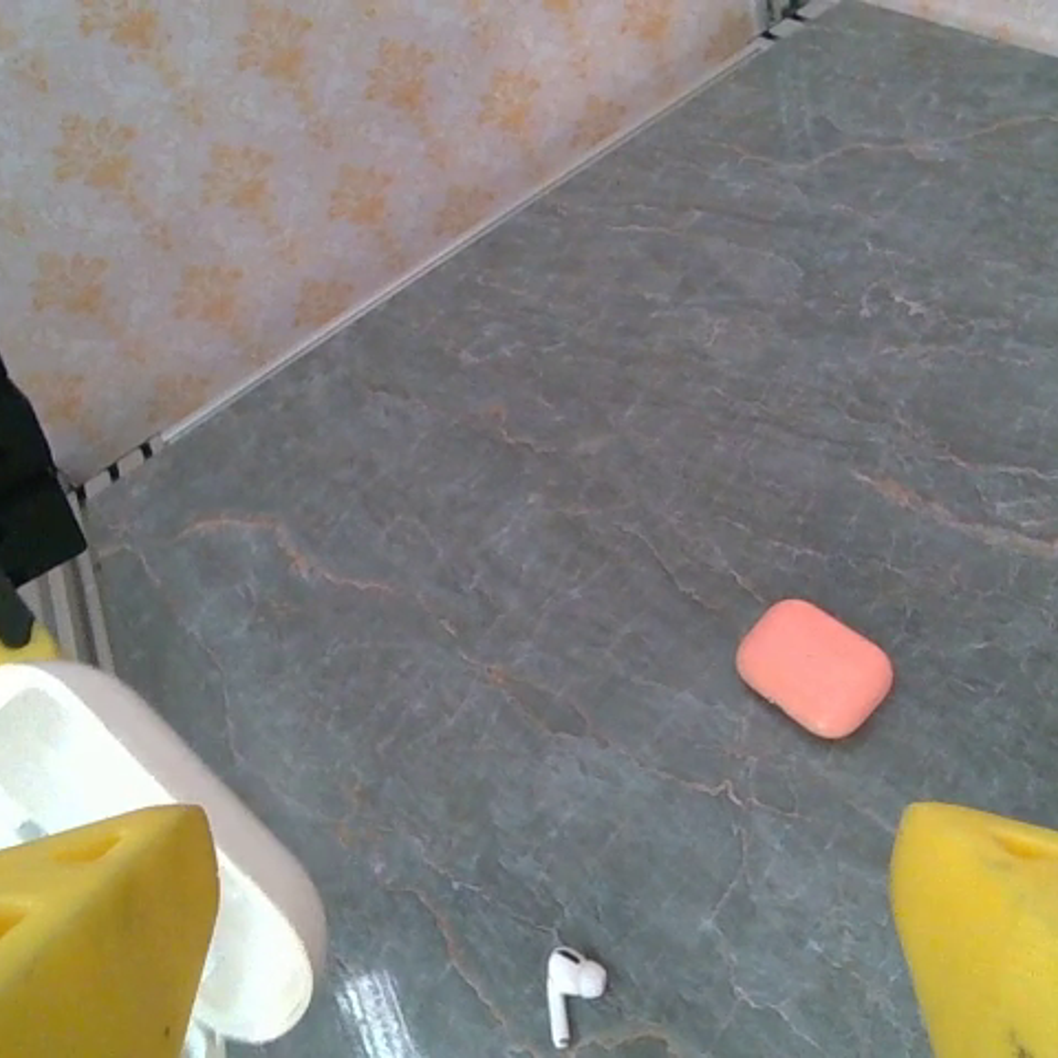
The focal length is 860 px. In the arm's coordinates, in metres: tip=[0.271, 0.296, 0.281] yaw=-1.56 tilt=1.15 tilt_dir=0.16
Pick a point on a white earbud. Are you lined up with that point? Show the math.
White earbud: pixel (574, 975)
Going straight down, the gripper lands: below the picture
Error right in the picture ≈ -0.077 m
Error up in the picture ≈ 0.038 m
Picture right, in the arm's axes = (cos(yaw), sin(yaw)) = (cos(-1.56), sin(-1.56)) = (0.011, -1.000)
Picture up, in the arm's axes = (-sin(yaw), cos(yaw)) = (1.000, 0.011)
Move = error right × picture right + error up × picture up = -0.077 × (0.011, -1.000) + 0.038 × (1.000, 0.011) = (0.037, 0.077) m
Goal = tip + move = (0.271, 0.296) + (0.037, 0.077) = (0.308, 0.373) m
Length of the move = √(0.037² + 0.077²) = 0.085 m
Lined up (within 0.02 m)? 0.085 ≥ 0.02, so no
